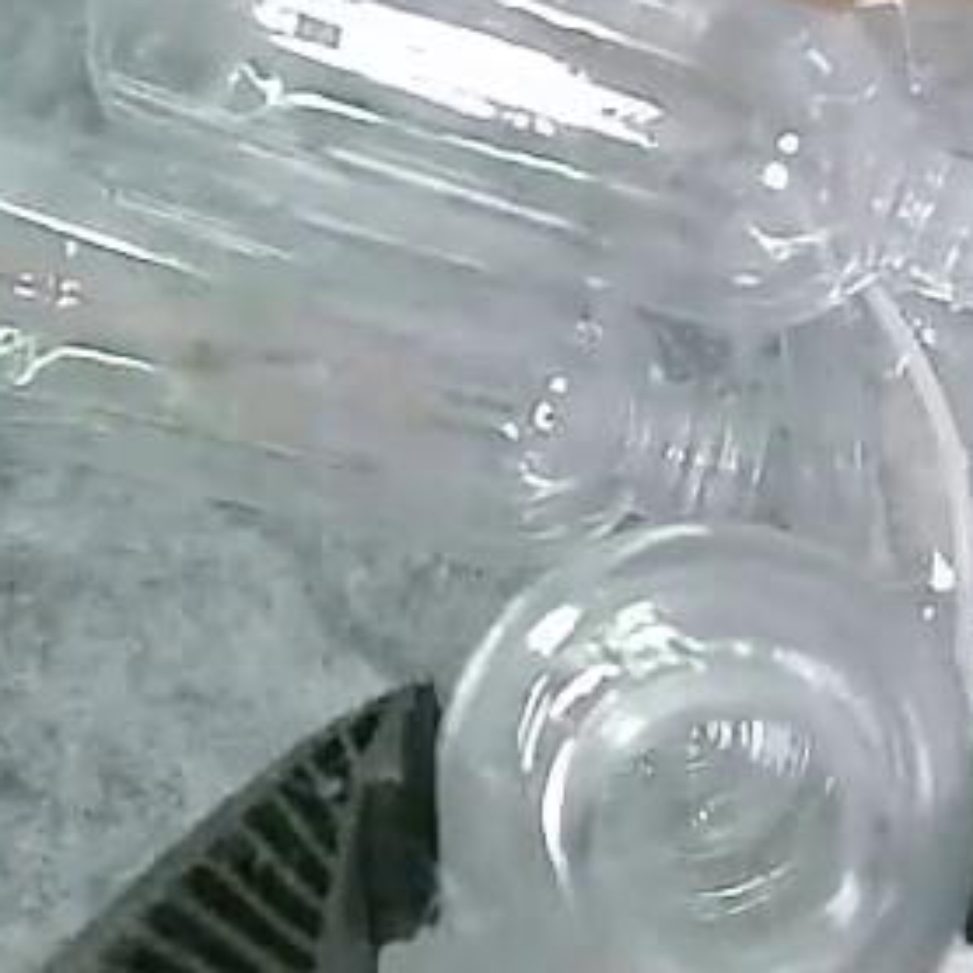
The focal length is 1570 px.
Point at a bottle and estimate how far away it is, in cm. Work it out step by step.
Pixel: (152, 313)
Endpoints: (282, 505), (362, 186)
Size in pixels = sqrt((362 - 282)^2 + (505 - 186)^2) = 329 px
Real size ≈ 4.7 cm
Distance = focal length * real size / size in pixels = 1570 * 4.7 / 329 = 22.4 cm
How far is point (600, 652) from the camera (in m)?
0.133
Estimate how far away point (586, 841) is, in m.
0.131
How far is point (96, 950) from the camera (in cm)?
9.8
